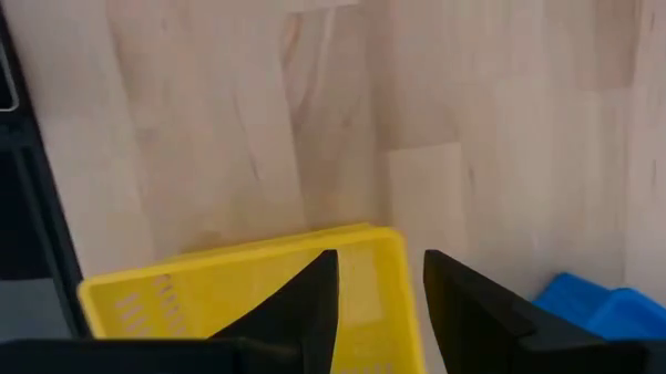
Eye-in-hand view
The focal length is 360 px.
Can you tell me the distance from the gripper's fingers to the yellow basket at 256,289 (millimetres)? About 134 millimetres
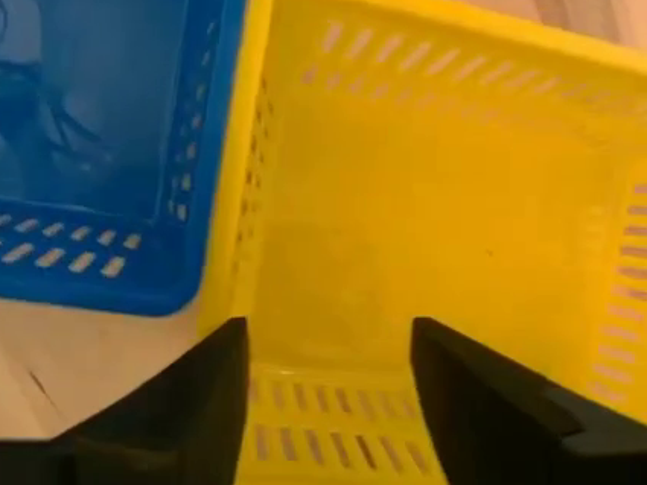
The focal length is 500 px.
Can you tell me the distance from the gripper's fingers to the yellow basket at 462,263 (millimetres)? About 80 millimetres
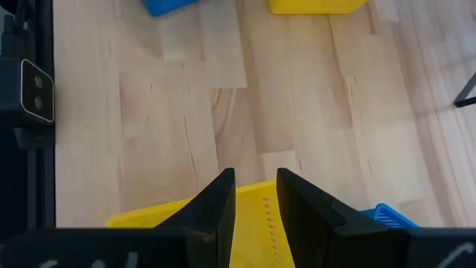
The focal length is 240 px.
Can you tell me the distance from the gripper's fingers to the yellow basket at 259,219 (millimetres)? About 161 millimetres
